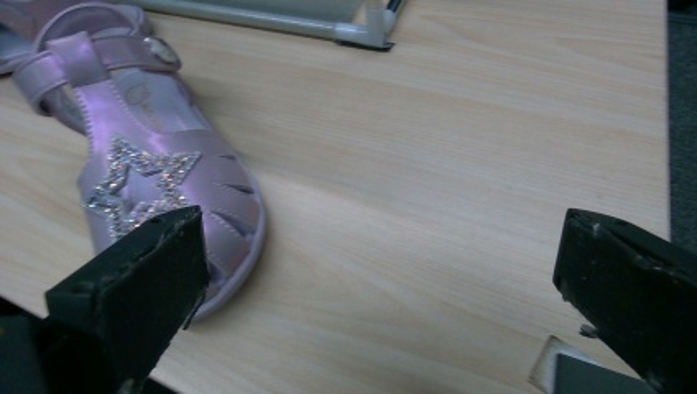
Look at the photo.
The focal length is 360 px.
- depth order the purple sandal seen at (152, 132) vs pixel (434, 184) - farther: Pixel (434, 184)
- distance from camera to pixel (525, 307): 14.5 cm
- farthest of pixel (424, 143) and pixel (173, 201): Pixel (424, 143)
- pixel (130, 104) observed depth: 15.6 cm
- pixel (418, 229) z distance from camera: 16.7 cm
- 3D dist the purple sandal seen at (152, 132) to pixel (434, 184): 13.2 cm
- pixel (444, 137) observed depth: 19.2 cm
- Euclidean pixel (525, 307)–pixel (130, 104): 18.9 cm
